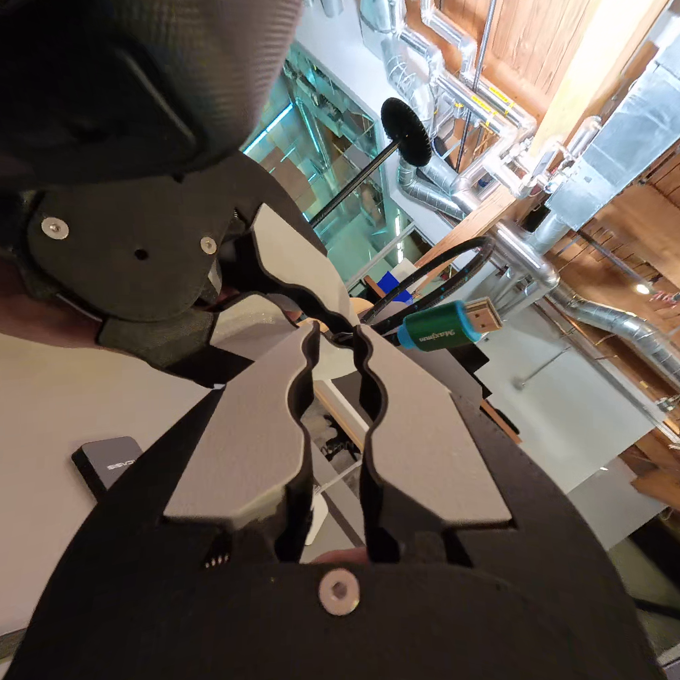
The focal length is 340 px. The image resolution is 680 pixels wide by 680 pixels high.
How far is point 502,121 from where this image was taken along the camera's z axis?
279.6cm

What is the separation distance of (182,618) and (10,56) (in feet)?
0.24

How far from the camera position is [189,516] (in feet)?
0.20

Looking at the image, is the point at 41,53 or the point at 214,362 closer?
the point at 41,53

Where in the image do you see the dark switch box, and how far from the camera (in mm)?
(108, 464), 303 mm

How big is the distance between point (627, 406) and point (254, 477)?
555.6cm

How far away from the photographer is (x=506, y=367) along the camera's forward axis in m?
4.56

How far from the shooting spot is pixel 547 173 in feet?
8.63

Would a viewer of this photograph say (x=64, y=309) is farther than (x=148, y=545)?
Yes

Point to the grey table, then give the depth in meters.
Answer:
(21, 392), 0.303 meters

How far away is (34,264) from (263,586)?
0.10m

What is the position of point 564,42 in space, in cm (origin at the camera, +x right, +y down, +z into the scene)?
(164.6, -216.5, 263.8)

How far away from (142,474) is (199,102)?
0.07 m

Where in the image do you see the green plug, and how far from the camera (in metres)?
[440, 327], 0.137 metres

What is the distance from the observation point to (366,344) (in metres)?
0.12

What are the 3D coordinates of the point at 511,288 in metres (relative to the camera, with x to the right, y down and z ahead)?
(1.851, -0.538, 3.715)

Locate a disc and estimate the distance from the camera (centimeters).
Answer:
[405, 139], 203.9 centimeters

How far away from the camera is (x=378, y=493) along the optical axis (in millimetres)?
69

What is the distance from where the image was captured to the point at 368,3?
2993 millimetres

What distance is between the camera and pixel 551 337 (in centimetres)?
450.7

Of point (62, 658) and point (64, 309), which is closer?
point (62, 658)
